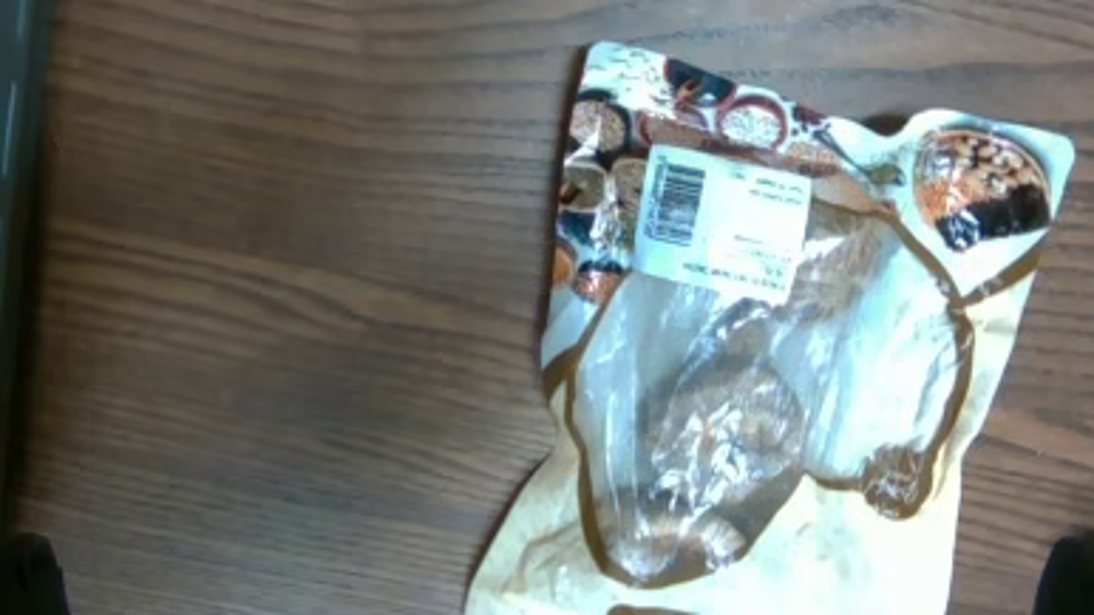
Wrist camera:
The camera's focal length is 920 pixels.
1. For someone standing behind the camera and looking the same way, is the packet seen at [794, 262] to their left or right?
right
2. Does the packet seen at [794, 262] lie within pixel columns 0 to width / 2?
no
